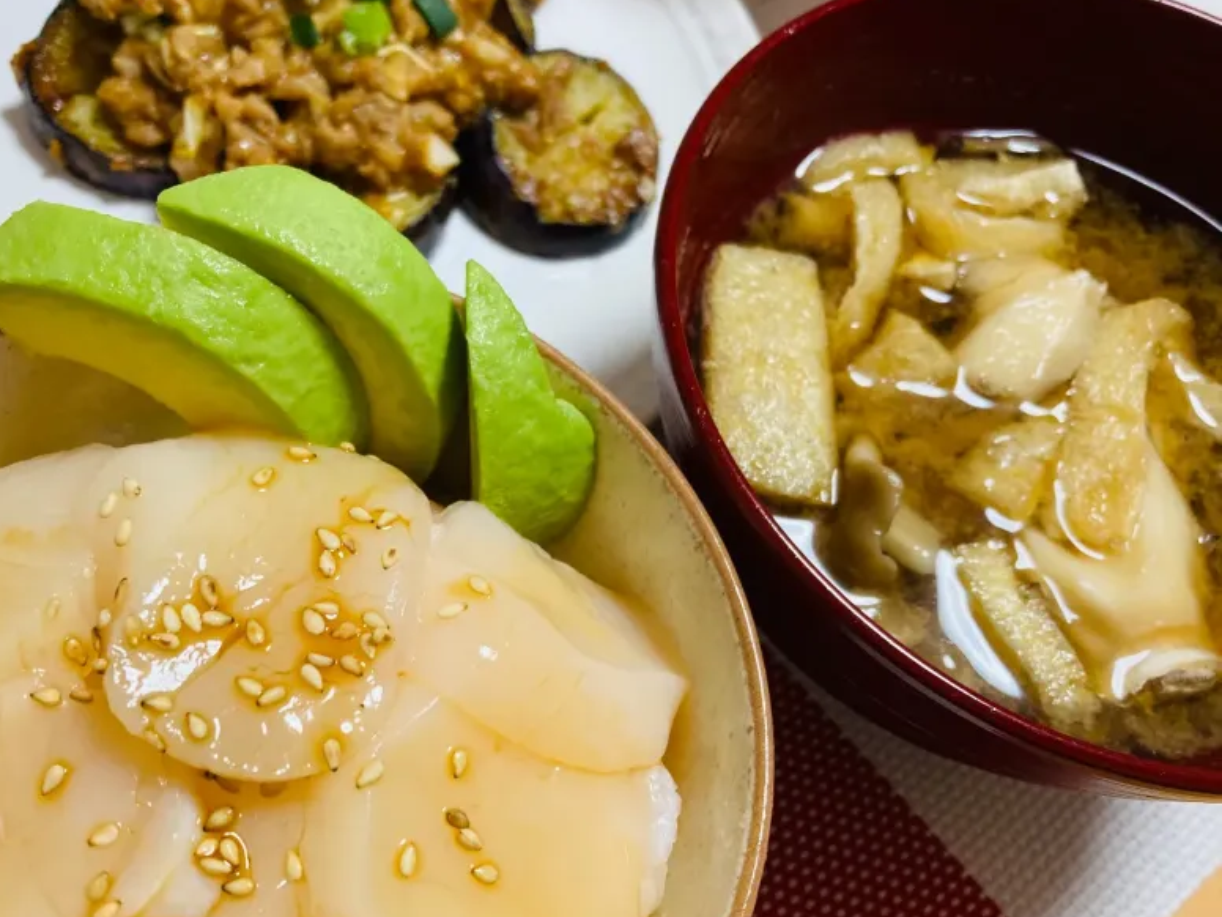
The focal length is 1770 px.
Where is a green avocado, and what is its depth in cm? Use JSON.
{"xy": [167, 322], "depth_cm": 22.0}
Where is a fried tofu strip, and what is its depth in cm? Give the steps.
Pixel: (772, 371)
Endpoints: (750, 248), (794, 500)
Size in pixels = sqrt((794 - 750)^2 + (500 - 248)^2) = 256 px
Real size ≈ 3.9 cm
Distance from the camera = focal length * real size / size in pixels = 1770 * 3.9 / 256 = 27.0 cm
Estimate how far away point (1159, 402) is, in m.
0.281
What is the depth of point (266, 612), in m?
0.217
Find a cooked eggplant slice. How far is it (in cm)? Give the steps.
Pixel: (562, 163)
Endpoints: (495, 237), (632, 89)
Size in pixels = sqrt((632 - 495)^2 + (237 - 89)^2) = 202 px
Real size ≈ 3.8 cm
Distance from the camera = focal length * real size / size in pixels = 1770 * 3.8 / 202 = 33.3 cm
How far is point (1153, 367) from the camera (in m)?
0.282
